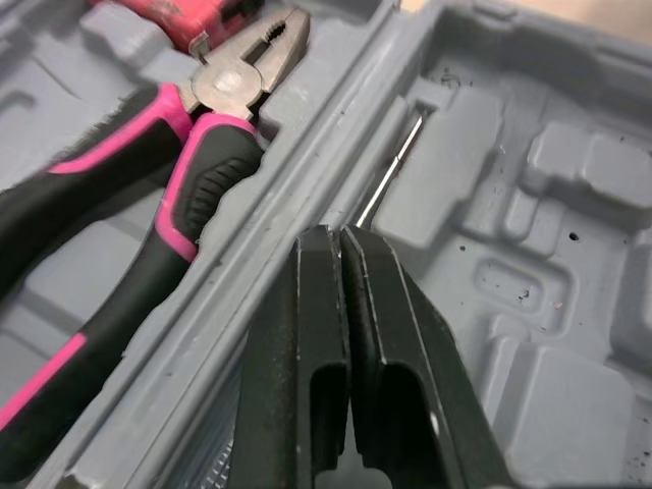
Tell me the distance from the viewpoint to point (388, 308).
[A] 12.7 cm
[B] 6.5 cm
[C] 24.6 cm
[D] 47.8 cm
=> B
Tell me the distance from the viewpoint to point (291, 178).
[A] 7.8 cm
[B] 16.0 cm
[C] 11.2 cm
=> C
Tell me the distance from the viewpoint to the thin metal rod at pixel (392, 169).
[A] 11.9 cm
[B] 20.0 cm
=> A
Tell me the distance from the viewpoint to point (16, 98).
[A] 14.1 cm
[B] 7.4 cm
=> A
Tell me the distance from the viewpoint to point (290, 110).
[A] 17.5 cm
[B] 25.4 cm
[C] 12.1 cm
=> C
